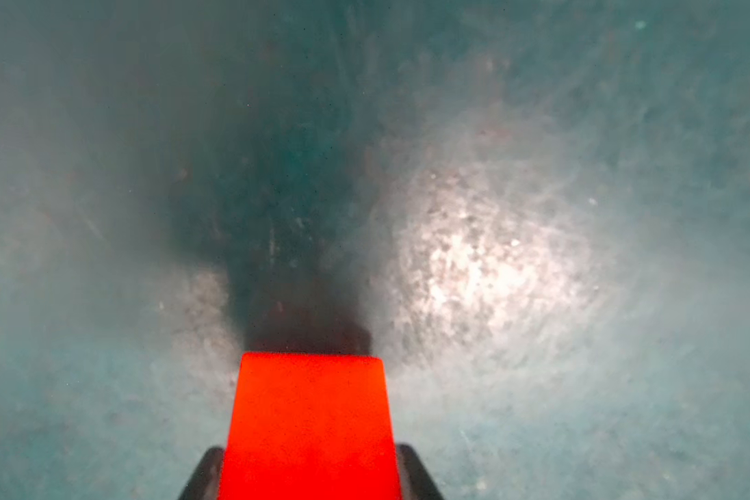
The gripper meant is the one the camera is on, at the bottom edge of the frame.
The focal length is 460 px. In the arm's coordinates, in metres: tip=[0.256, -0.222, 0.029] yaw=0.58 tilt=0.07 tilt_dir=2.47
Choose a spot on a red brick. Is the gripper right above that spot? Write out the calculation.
Red brick: at (308, 406)
Going straight down, the gripper lands at: (309, 484)
Offset right in the picture ≈ 0.000 m
Offset up in the picture ≈ 0.016 m
Picture right, in the arm's axes = (cos(yaw), sin(yaw)) = (cos(0.58), sin(0.58)) = (0.836, 0.548)
Picture up, in the arm's axes = (-sin(yaw), cos(yaw)) = (-0.548, 0.836)
Move = offset right × picture right + offset up × picture up = 0.000 × (0.836, 0.548) + 0.016 × (-0.548, 0.836) = (-0.009, 0.013) m
Target = tip + move = (0.256, -0.222) + (-0.009, 0.013) = (0.247, -0.209) m
Length of the move = √((-0.009)² + 0.013²) = 0.016 m
Lined up (within 0.02 m)? 0.016 < 0.02, so yes
